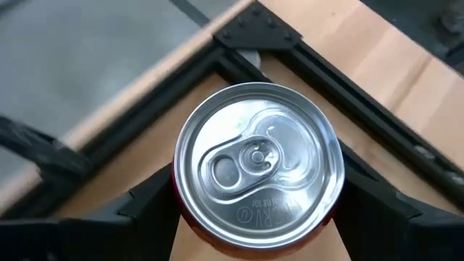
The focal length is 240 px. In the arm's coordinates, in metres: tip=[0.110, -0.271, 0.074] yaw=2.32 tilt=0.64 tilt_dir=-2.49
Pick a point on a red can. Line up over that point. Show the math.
Red can: at (257, 163)
Going straight down, the gripper lands at: (259, 170)
Error right in the picture ≈ -0.006 m
Error up in the picture ≈ 0.000 m
Picture right, in the arm's axes = (cos(yaw), sin(yaw)) = (cos(2.32), sin(2.32)) = (-0.681, 0.732)
Picture up, in the arm's axes = (-sin(yaw), cos(yaw)) = (-0.732, -0.681)
Move = error right × picture right + error up × picture up = -0.006 × (-0.681, 0.732) + 0.000 × (-0.732, -0.681) = (0.004, -0.004) m
Target = tip + move = (0.110, -0.271) + (0.004, -0.004) = (0.114, -0.275) m
Distance to move = √(0.004² + (-0.004)²) = 0.006 m
Lined up already (within 0.02 m)? 0.006 < 0.02, so yes
